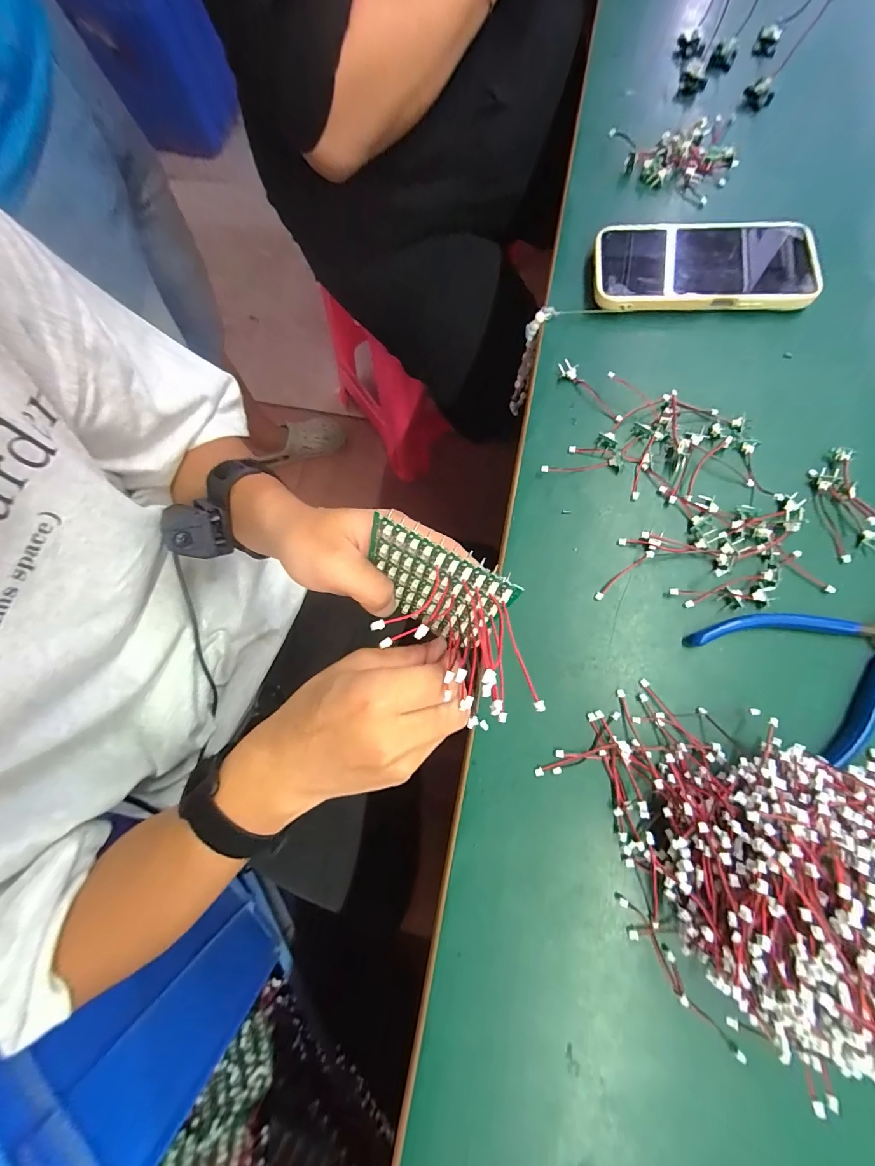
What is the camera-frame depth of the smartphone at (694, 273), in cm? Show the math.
Edge pixels: (592, 268), (821, 266)
True size parallel to the image plane ~ 18.8 cm
Size in the image = sqrt((821 - 592)**2 + (268 - 266)**2) = 229 px
Focal length ~ 390 px
Depth = focal length * true size / size in the image = 390 * 18.8 / 229 = 32.0 cm
